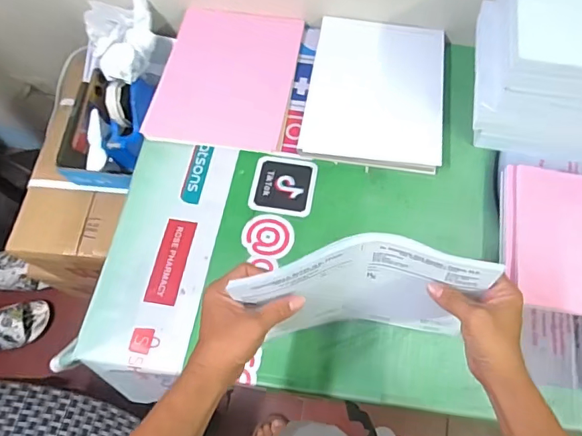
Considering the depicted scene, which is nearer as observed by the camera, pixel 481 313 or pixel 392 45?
pixel 481 313

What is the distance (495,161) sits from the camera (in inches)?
28.73

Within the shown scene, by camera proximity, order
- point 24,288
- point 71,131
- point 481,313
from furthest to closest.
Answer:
point 24,288 → point 71,131 → point 481,313

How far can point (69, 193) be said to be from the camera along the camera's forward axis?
938mm

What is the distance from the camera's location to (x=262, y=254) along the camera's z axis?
0.678 meters

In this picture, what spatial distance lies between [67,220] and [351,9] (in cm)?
71.7

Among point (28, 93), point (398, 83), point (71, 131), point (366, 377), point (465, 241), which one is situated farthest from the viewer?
point (28, 93)

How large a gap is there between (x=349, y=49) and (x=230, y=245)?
1.328 feet

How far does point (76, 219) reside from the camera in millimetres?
915

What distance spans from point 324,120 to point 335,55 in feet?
0.440

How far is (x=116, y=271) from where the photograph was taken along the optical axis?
676 millimetres

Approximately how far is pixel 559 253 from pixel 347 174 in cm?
34.2

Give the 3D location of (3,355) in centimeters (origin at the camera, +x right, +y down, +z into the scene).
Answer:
(-78.5, 38.1, 135.3)

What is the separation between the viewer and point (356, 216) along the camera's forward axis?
0.695 meters

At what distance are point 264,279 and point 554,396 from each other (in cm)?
44.1

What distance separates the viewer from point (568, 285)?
0.625m

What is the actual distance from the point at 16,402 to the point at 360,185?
752mm

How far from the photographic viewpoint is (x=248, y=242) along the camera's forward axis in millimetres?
687

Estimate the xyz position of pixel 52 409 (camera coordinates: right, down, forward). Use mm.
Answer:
(-436, 356, 896)

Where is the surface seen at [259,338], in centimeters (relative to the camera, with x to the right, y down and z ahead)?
(-2.9, 11.8, 44.9)

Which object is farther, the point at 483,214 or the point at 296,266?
the point at 483,214

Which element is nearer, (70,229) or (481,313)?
(481,313)

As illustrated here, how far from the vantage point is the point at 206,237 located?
2.283ft
